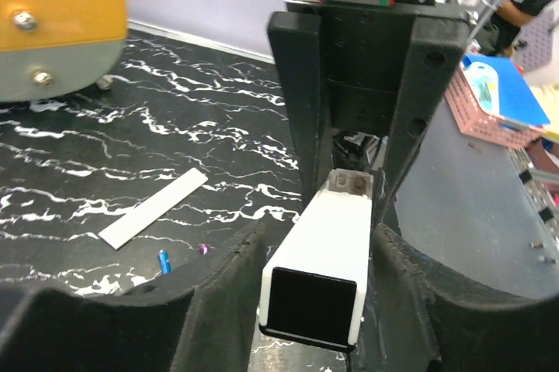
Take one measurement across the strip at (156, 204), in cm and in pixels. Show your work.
Real size ≈ 15.1 cm
Edge pixels: (107, 242), (201, 172)
Size in the image = √((201 - 107)² + (242 - 172)²) = 117 px
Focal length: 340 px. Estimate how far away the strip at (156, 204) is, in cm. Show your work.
Distance from the camera = focal length × real size / size in the image = 340 × 15.1 / 117 = 43.9 cm
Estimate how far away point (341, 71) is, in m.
0.169
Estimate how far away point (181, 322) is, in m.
0.063
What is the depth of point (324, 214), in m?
0.145
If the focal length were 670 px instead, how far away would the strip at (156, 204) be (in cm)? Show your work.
Distance from the camera = focal length × real size / size in the image = 670 × 15.1 / 117 = 86.5 cm
